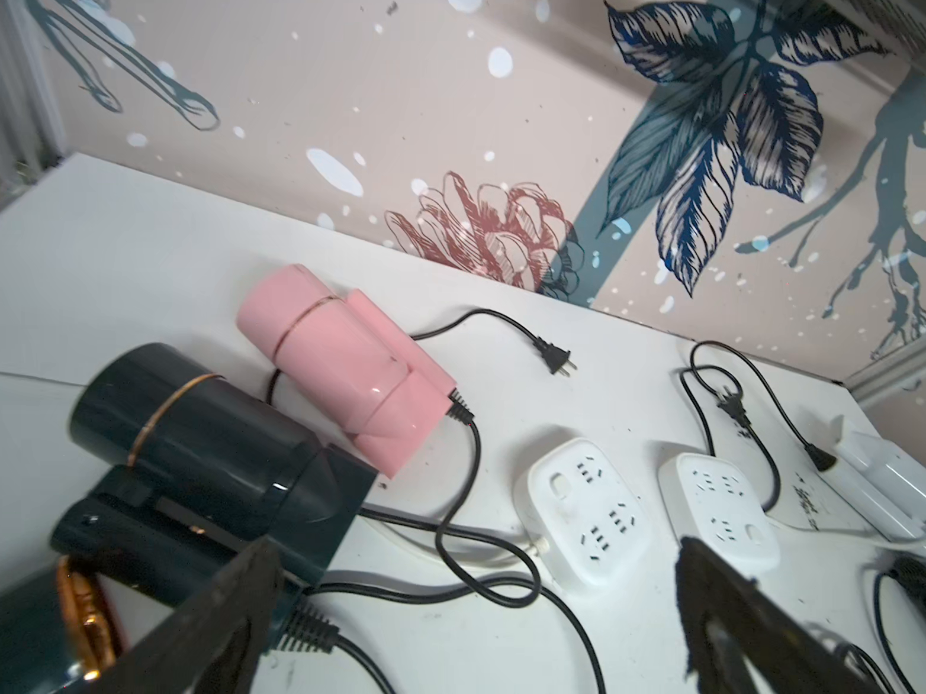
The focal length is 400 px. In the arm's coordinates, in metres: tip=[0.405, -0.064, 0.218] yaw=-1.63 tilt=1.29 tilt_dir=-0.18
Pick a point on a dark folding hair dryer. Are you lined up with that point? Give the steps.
Dark folding hair dryer: at (203, 437)
Going straight down, the gripper lands at: (340, 678)
Offset right in the image ≈ -0.103 m
Offset up in the image ≈ 0.084 m
Image right, in the arm's axes = (cos(yaw), sin(yaw)) = (cos(-1.63), sin(-1.63)) = (-0.059, -0.998)
Image up, in the arm's axes = (-sin(yaw), cos(yaw)) = (0.998, -0.059)
Move = offset right · image right + offset up · image up = -0.103 · (-0.059, -0.998) + 0.084 · (0.998, -0.059) = (0.090, 0.098) m
Goal = tip + move = (0.405, -0.064) + (0.090, 0.098) = (0.495, 0.034) m
Length of the move = √(0.090² + 0.098²) = 0.133 m
Lined up (within 0.02 m)? 0.133 ≥ 0.02, so no
